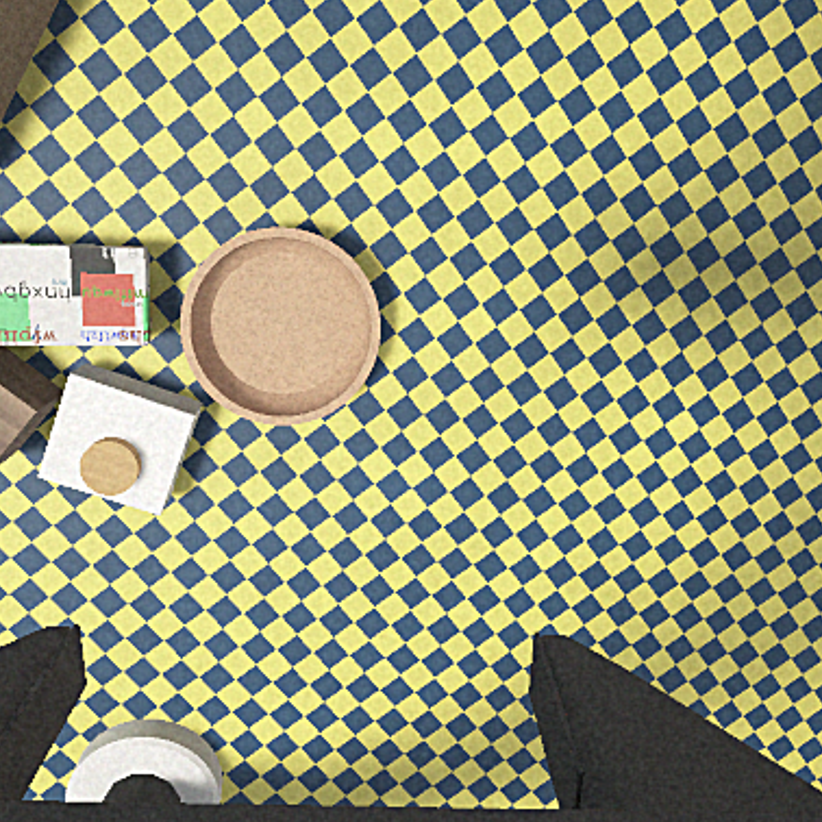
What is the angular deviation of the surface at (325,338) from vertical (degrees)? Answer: 90
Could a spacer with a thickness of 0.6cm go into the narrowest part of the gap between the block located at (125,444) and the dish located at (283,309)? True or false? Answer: True
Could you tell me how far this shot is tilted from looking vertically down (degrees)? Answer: 16
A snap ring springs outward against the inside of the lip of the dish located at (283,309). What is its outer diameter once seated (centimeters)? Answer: 9.3
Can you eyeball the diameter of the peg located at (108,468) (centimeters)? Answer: 2.9
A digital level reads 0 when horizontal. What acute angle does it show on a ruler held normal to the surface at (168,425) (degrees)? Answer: 90
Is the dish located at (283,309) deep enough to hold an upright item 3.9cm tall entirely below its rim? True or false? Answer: False
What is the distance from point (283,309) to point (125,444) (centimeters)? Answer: 10.8
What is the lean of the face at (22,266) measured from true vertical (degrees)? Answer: 82
